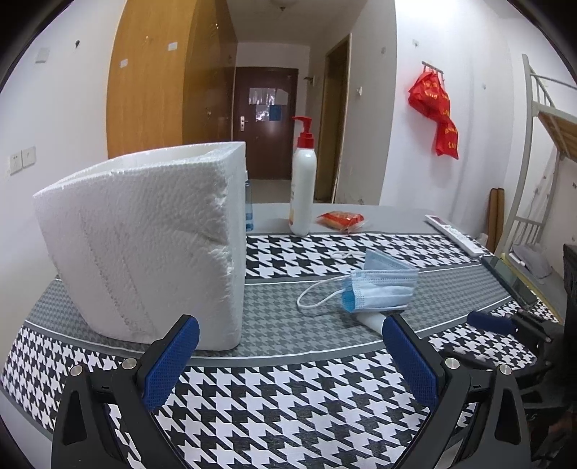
[request] What's the camera's distance to pixel (127,391) in centimeters?
[reply] 4.6 centimeters
[request] How far off is pixel (156,264) from whoever took this picture in centimeters?
[reply] 12.6 centimeters
[request] depth from camera for pixel (242,93)
[centimeters]
[reply] 292.5 centimeters
[request] Is it the case that pixel (219,303) lies farther from the camera than pixel (281,67)? (Y/N)
[reply] N
[request] What is the depth value of pixel (404,270) in centimeters?
[reply] 22.6 centimeters
[request] Distance from camera to pixel (263,176): does it exceed 930 centimeters? (Y/N)
[reply] N
[request] I'd like to know the distance between pixel (156,264) and pixel (404,270). [centimeters]
[reply] 23.8 centimeters
